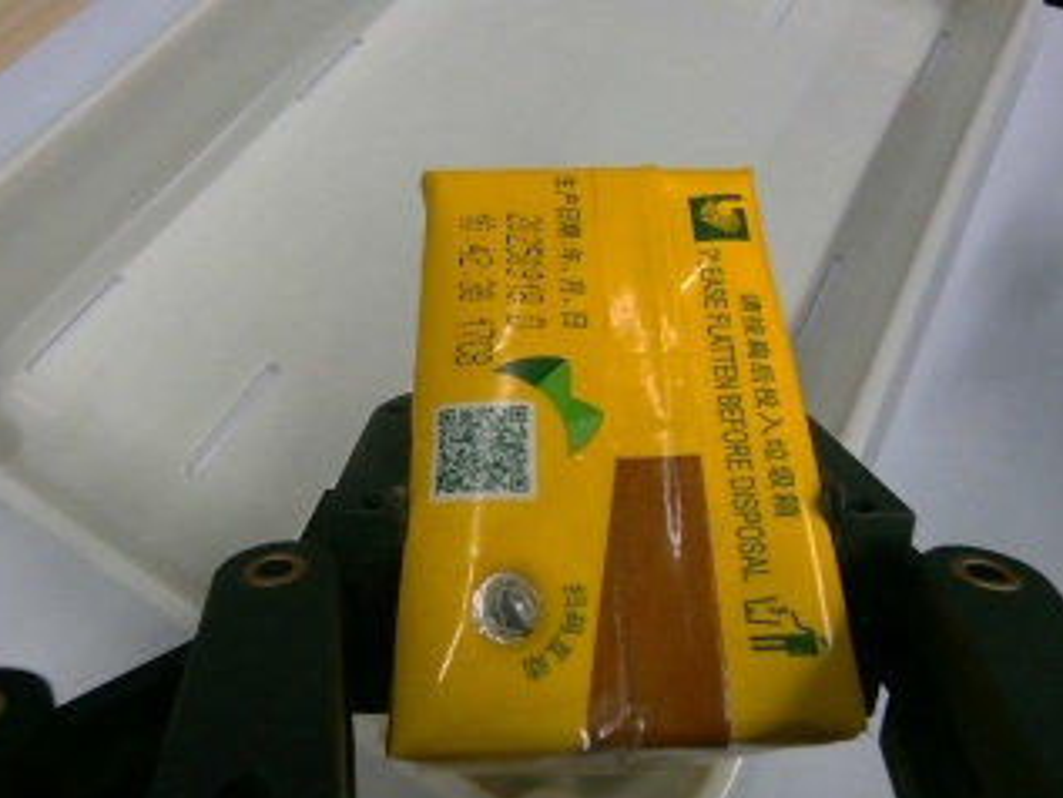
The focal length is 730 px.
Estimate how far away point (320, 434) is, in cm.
19.0
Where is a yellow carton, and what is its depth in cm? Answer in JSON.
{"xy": [622, 621], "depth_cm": 6.7}
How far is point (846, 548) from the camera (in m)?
0.074
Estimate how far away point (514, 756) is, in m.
0.064
